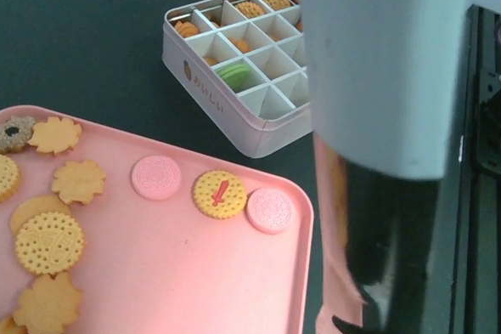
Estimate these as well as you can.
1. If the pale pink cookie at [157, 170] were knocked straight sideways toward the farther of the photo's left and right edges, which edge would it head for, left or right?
right
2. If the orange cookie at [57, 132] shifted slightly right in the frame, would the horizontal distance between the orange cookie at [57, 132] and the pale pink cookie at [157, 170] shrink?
yes
